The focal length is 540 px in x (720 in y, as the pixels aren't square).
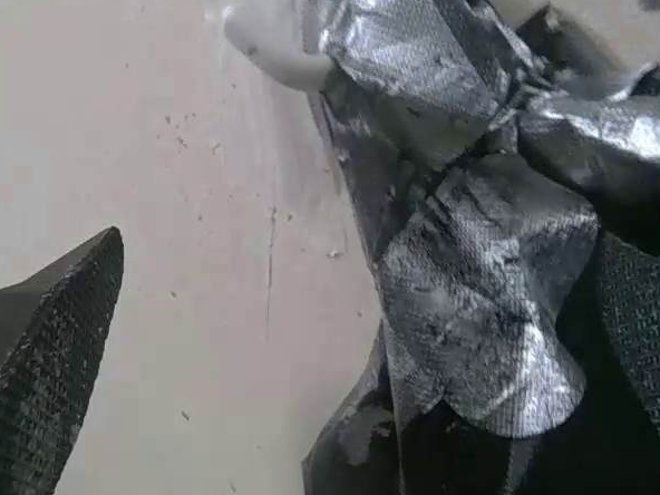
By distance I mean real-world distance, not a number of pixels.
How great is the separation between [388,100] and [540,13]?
0.124 ft

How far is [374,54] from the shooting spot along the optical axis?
11.2cm

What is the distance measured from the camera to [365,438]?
0.188 metres

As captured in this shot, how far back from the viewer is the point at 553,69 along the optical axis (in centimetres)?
11.6

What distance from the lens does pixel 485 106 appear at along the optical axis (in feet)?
0.353

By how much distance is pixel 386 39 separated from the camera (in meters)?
0.111

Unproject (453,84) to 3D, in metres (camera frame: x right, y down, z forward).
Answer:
(0.024, -0.024, 0.108)

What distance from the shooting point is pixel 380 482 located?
0.190 m

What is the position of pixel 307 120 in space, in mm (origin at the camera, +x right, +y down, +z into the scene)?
(-8, -30, 173)

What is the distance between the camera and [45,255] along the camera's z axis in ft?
1.144

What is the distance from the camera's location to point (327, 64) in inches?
4.61

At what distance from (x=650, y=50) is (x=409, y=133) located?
4.9 cm

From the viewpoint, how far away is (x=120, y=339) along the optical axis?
32.2 cm

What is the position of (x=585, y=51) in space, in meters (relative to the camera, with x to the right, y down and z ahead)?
(0.054, -0.031, 0.117)
